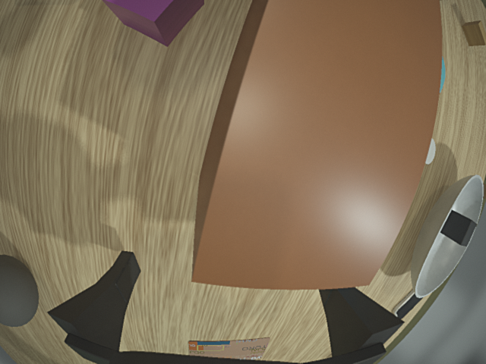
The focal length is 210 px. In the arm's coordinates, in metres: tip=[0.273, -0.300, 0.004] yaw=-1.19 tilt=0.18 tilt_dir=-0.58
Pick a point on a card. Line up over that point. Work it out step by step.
Card: at (230, 348)
Where the gripper would land: (220, 246)
Offset right in the image ~ 0.001 m
Offset up in the image ~ -0.141 m
Image right, in the arm's axes = (cos(yaw), sin(yaw)) = (cos(-1.19), sin(-1.19)) = (0.372, -0.928)
Image up, in the arm's axes = (-sin(yaw), cos(yaw)) = (0.928, 0.372)
Move = offset right * image right + offset up * image up = 0.001 * (0.372, -0.928) + (-0.141) * (0.928, 0.372) = (-0.130, -0.053) m
New position = tip + move = (0.273, -0.300) + (-0.130, -0.053) = (0.143, -0.353) m
Distance to move = sqrt((-0.130)**2 + (-0.053)**2) = 0.140 m
Lined up before the move (within 0.02 m)? 0.140 >= 0.02, so no
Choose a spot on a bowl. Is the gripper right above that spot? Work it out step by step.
Bowl: at (443, 246)
Where the gripper would land: (220, 246)
Offset right in the image ~ 0.303 m
Offset up in the image ~ -0.065 m
Image right, in the arm's axes = (cos(yaw), sin(yaw)) = (cos(-1.19), sin(-1.19)) = (0.372, -0.928)
Image up, in the arm's axes = (-sin(yaw), cos(yaw)) = (0.928, 0.372)
Move = offset right * image right + offset up * image up = 0.303 * (0.372, -0.928) + (-0.065) * (0.928, 0.372) = (0.052, -0.305) m
New position = tip + move = (0.273, -0.300) + (0.052, -0.305) = (0.325, -0.605) m
Distance to move = sqrt(0.052**2 + (-0.305)**2) = 0.309 m
Lined up (within 0.02 m)? 0.309 >= 0.02, so no
